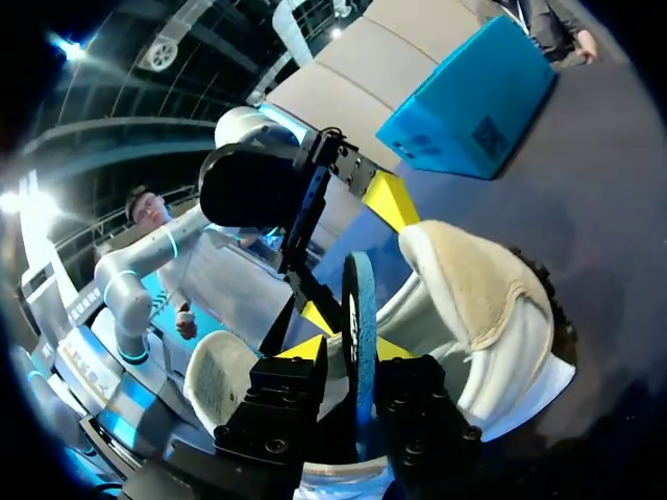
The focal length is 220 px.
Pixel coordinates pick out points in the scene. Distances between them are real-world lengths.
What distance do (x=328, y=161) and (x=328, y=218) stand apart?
1972 mm

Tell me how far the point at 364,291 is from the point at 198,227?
2.249 feet

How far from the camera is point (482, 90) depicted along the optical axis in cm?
17.5

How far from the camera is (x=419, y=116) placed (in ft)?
0.743

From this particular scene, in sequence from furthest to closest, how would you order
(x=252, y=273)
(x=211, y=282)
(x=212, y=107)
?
(x=212, y=107)
(x=252, y=273)
(x=211, y=282)

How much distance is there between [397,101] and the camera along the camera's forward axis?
1699 millimetres

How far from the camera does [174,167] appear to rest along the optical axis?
390.1 cm

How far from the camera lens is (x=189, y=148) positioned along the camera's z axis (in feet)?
12.585

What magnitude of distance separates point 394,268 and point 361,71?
217.0cm

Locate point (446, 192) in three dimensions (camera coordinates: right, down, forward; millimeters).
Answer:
(160, -104, 322)

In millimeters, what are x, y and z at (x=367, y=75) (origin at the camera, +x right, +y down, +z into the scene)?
(183, -1736, 1575)

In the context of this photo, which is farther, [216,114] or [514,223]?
[216,114]

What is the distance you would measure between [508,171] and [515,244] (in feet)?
0.386

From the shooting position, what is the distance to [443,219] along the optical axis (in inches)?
11.36

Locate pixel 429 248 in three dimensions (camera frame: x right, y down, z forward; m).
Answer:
(0.027, -0.003, 0.070)

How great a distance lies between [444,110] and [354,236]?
19.42 inches

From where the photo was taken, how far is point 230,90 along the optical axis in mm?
3641

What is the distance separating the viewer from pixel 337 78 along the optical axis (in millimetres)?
1567

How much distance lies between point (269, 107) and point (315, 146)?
1.874 meters

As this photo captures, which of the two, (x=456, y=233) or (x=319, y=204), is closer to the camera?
(x=456, y=233)

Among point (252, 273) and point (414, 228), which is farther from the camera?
point (252, 273)

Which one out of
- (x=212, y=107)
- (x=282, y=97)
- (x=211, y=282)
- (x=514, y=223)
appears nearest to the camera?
(x=514, y=223)

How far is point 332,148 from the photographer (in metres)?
0.138
